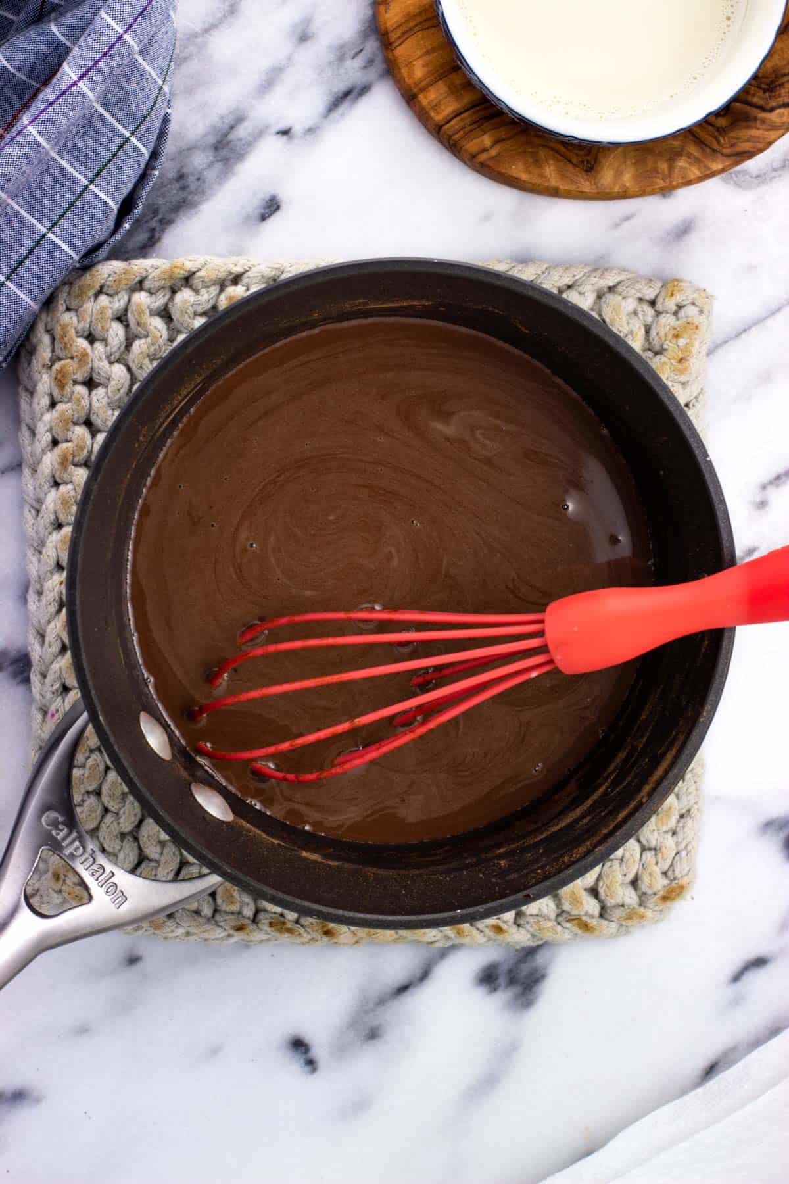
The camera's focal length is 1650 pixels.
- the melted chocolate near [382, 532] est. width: 16cm
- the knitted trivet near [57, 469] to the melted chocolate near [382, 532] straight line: 12cm
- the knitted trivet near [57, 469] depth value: 54cm
